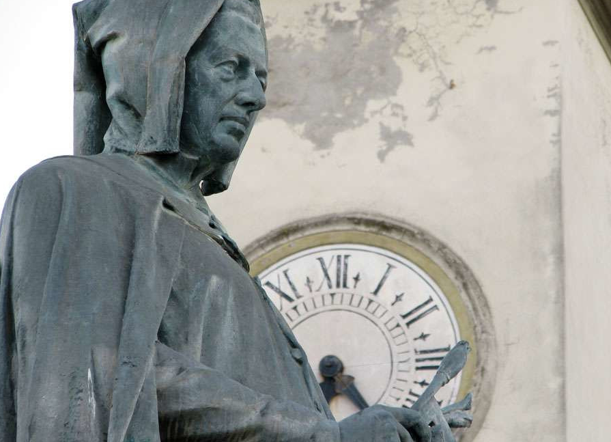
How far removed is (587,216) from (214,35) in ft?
52.0

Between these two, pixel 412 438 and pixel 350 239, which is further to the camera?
pixel 350 239

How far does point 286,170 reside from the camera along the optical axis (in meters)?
21.9

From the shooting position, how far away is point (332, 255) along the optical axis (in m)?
21.8

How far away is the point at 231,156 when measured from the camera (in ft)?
20.1

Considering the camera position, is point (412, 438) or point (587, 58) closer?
point (412, 438)

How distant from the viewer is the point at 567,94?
21.7 meters

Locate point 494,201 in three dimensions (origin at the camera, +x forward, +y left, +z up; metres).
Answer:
(21.40, -1.01, 0.10)

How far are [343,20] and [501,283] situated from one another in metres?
1.87

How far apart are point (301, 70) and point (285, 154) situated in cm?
46

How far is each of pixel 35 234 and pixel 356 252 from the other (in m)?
15.9

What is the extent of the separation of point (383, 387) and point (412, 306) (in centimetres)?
49

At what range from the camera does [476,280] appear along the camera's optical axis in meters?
21.2

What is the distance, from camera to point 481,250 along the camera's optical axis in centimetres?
2136

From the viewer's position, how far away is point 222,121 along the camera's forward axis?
6105mm

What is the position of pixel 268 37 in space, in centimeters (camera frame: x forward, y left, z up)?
(2190, 20, 100)

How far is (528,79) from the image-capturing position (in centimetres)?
2167

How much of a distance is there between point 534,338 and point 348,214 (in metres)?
1.31

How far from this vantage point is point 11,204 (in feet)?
18.9

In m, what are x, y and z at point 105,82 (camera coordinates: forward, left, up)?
(6.21, 0.31, 0.21)

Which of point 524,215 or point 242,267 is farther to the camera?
point 524,215
